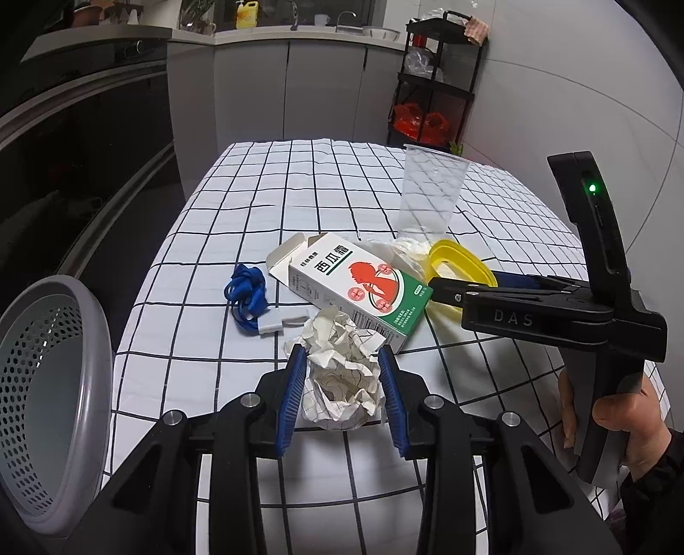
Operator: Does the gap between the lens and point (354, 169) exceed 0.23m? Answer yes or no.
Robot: Yes.
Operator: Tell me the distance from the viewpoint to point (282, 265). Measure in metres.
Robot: Approx. 0.219m.
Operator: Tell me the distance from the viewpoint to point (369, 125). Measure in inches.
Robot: Approx. 45.3in.
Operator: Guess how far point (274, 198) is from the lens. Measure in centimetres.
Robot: Approx. 30.0cm.
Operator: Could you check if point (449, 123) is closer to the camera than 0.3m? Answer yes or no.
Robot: No.
